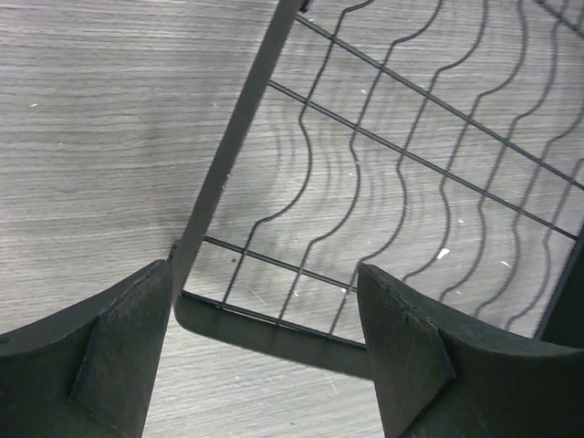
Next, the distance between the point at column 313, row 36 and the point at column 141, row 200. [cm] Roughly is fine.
14 centimetres
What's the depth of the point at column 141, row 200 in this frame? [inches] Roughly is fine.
9 inches
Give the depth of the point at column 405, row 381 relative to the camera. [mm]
96 millimetres
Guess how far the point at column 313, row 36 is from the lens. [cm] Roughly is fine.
24 centimetres
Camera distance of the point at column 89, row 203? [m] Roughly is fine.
0.21 metres
